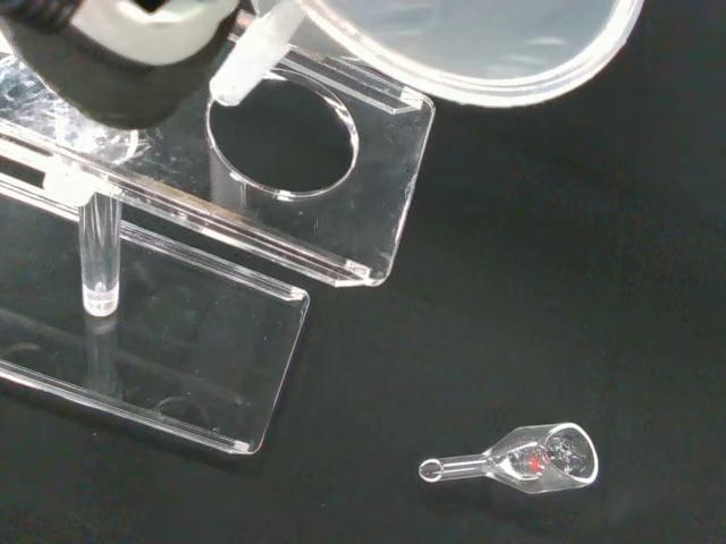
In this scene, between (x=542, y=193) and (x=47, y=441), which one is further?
(x=542, y=193)

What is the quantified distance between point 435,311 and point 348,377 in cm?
7.3

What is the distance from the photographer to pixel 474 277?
1.452 feet

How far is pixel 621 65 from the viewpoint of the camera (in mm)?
587

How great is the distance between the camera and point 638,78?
586 mm

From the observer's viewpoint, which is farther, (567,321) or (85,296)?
(567,321)

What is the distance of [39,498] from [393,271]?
0.22 m

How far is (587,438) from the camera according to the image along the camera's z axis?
395 millimetres

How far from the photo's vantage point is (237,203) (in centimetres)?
20.0

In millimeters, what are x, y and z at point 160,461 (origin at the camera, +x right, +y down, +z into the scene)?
(-99, 91, 335)

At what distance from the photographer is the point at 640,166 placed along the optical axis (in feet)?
1.77

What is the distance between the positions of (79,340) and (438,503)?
203mm

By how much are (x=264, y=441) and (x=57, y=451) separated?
3.79 inches

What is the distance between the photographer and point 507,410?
1.337 feet

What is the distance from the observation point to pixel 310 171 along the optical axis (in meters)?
0.44

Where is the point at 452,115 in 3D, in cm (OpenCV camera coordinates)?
(6.1, -11.4, 49.8)

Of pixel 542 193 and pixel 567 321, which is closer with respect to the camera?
pixel 567 321
